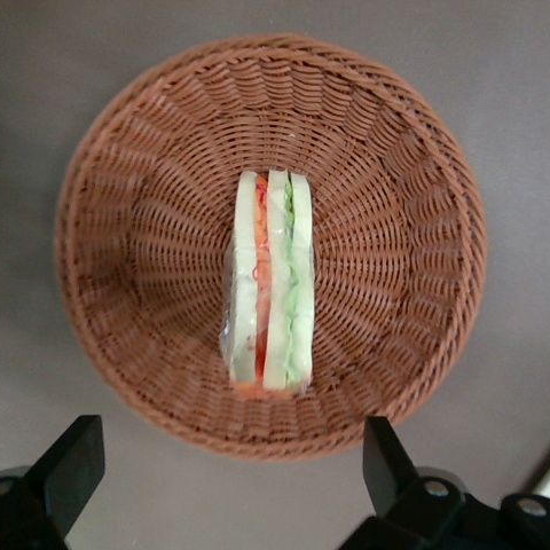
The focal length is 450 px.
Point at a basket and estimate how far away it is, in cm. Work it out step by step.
Position in the image: (296, 103)
Edges: (82, 341), (460, 152)
Apparent span = √((460 - 82)² + (341 - 152)²) = 423 px
Actual span ≈ 28.7 cm
Distance from the camera = focal length · actual span / apparent span = 450 · 28.7 / 423 = 30.5 cm
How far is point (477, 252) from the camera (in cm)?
28.5
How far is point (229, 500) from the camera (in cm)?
41.3
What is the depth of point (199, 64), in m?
0.272
